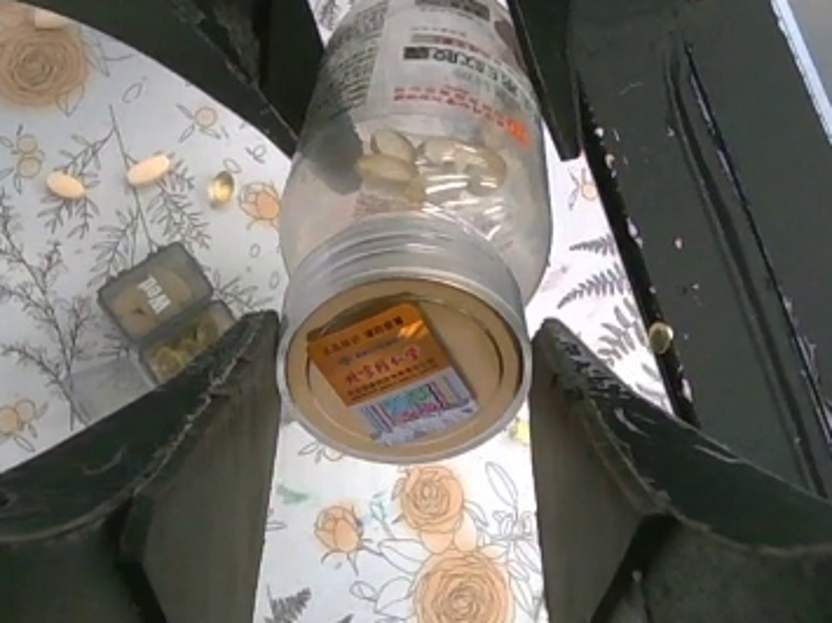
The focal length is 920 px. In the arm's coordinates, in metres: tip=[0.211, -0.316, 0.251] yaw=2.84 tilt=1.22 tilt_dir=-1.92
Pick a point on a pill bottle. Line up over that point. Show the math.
Pill bottle: at (418, 190)
Spot straight below the gripper: (401, 342)
Offset right in the image ~ 0.001 m
Offset up in the image ~ 0.023 m
Image right, in the arm's axes = (cos(yaw), sin(yaw)) = (cos(2.84), sin(2.84)) = (-0.955, 0.297)
Image up, in the arm's axes = (-sin(yaw), cos(yaw)) = (-0.297, -0.955)
Move = offset right * image right + offset up * image up = 0.001 * (-0.955, 0.297) + 0.023 * (-0.297, -0.955) = (-0.008, -0.022) m
Goal = tip + move = (0.211, -0.316) + (-0.008, -0.022) = (0.203, -0.338) m
Length of the move = sqrt((-0.008)**2 + (-0.022)**2) = 0.023 m
Already lined up (within 0.02 m)? 0.023 >= 0.02, so no
